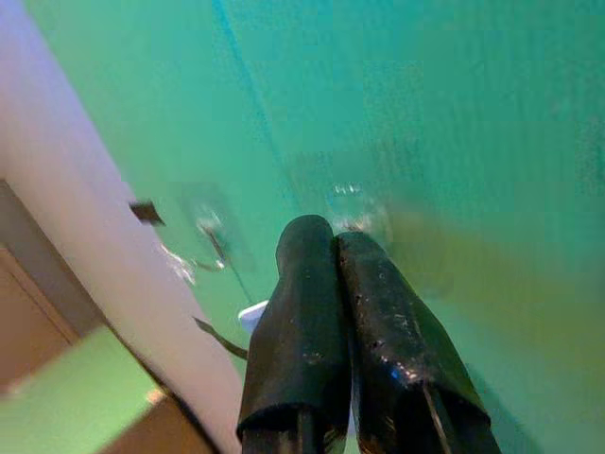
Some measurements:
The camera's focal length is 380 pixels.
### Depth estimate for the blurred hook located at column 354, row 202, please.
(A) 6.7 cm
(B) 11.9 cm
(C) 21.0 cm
(B) 11.9 cm

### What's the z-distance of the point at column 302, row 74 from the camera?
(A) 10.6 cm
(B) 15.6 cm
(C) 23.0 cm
(A) 10.6 cm

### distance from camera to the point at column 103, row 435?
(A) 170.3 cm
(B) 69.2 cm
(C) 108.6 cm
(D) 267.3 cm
(B) 69.2 cm

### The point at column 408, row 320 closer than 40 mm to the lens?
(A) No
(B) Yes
(A) No

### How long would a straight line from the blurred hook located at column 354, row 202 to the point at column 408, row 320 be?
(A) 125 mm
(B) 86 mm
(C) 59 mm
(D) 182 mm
(C) 59 mm

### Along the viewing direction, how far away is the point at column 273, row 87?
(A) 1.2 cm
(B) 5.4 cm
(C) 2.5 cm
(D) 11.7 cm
(D) 11.7 cm

